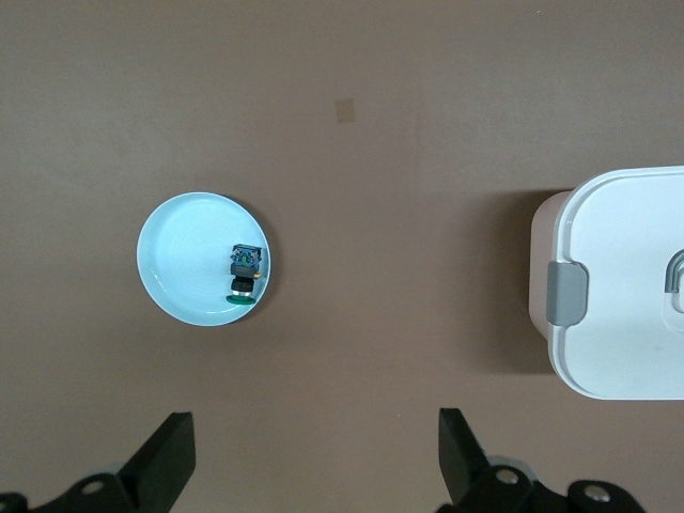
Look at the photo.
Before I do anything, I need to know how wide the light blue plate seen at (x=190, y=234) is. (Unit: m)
Approximately 0.183 metres
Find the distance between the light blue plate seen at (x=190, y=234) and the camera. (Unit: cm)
Approximately 57.0 centimetres
